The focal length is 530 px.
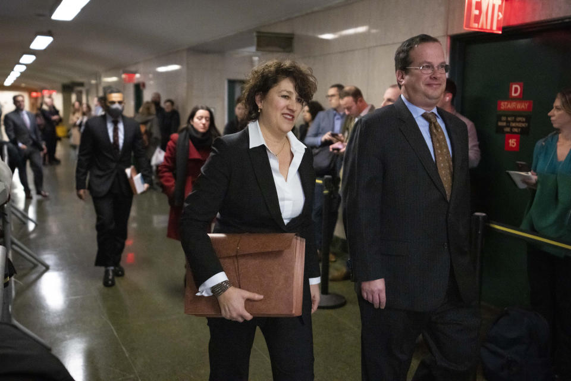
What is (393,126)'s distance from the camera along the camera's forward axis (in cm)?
233

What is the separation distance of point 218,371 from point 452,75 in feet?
13.0

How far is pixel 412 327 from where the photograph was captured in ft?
7.88

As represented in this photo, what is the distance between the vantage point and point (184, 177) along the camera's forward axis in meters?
4.68

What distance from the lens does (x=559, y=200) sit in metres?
3.32

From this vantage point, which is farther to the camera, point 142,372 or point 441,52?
point 142,372

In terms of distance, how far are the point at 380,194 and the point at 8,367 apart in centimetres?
165

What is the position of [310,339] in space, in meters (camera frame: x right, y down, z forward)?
(0.10, 0.61, 2.15)

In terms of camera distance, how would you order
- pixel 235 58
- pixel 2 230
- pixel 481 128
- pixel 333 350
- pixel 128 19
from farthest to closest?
pixel 235 58 → pixel 128 19 → pixel 481 128 → pixel 333 350 → pixel 2 230

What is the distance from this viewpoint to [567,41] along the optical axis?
4.13 m

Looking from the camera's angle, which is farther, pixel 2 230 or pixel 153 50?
pixel 153 50

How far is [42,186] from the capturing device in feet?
34.9

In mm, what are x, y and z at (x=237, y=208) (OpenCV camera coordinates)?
(-190, 69, 2062)

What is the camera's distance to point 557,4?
3990 mm

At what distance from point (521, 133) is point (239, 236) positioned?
3.46m

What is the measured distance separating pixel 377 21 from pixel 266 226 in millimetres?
4678

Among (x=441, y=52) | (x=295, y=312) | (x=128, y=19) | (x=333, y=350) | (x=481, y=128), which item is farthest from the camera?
(x=128, y=19)

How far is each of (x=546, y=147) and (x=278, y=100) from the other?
7.81ft

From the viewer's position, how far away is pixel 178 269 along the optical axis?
5.63 m

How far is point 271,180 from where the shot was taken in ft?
6.75

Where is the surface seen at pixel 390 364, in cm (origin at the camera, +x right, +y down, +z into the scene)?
(48, 80, 241)

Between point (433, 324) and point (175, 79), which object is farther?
point (175, 79)

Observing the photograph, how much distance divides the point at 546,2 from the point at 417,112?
2.43m
